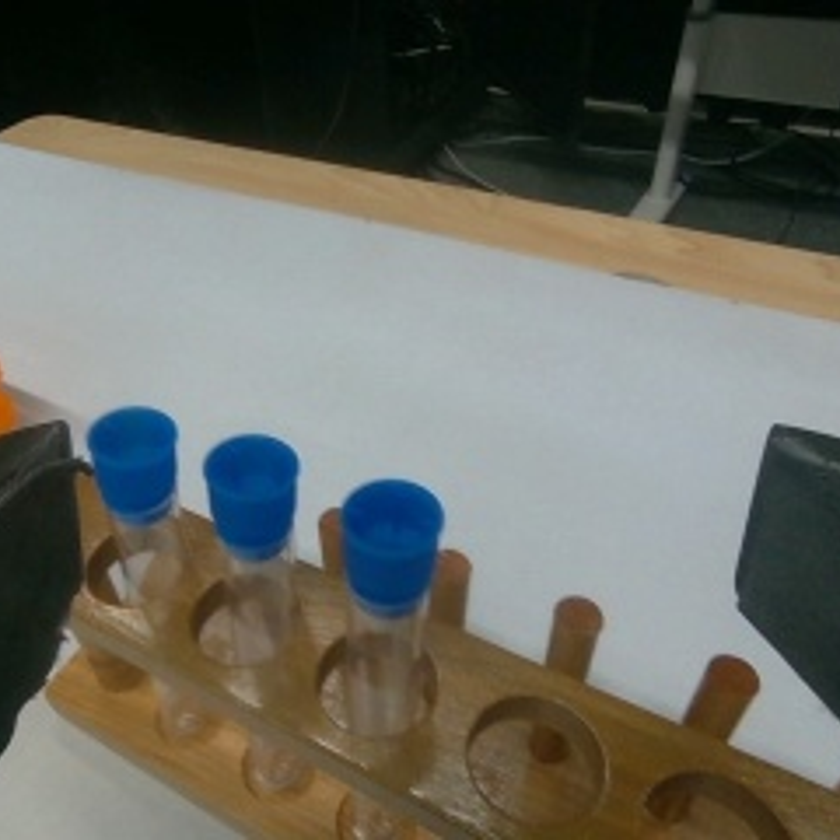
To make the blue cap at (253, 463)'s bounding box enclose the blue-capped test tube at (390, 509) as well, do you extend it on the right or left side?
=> Right.
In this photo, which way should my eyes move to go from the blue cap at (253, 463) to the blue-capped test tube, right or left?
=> Right.
